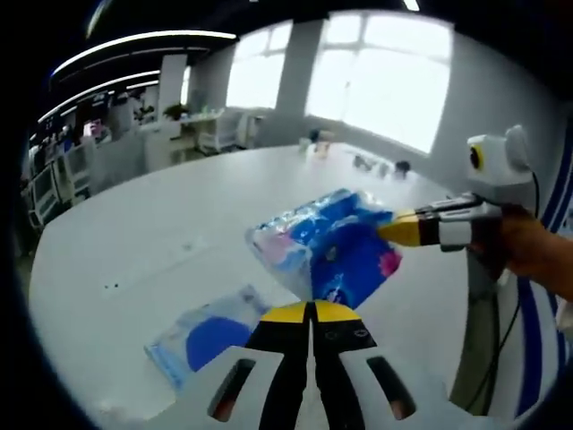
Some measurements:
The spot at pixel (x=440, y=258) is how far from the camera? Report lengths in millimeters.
480

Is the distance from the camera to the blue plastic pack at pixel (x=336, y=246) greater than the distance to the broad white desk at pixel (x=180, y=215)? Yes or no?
No

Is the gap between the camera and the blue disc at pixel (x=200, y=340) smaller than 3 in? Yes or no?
No

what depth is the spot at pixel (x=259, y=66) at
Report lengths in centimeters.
252.3

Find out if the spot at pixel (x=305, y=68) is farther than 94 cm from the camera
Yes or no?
Yes

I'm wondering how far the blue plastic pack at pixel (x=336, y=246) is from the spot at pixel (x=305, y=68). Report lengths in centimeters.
288.8

